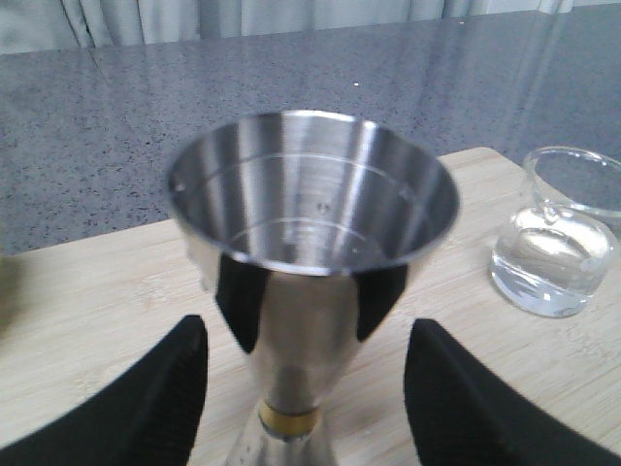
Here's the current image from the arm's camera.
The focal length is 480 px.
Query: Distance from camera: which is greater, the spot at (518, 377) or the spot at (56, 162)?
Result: the spot at (56, 162)
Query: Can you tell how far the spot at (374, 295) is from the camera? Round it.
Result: 7 centimeters
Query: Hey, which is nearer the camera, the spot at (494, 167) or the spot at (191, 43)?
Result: the spot at (494, 167)
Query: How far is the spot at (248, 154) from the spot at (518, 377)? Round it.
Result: 15 centimeters
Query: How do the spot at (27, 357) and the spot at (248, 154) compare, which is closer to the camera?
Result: the spot at (248, 154)
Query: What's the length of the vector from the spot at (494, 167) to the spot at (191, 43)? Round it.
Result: 36 centimeters
